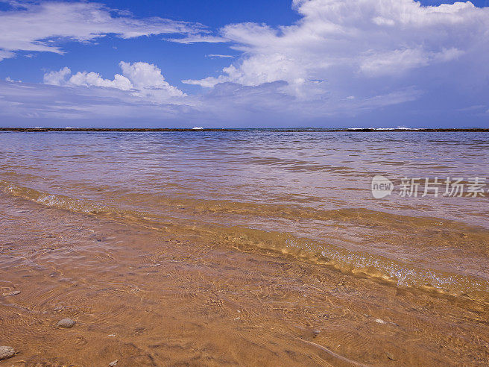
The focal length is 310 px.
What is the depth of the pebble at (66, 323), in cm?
247.2
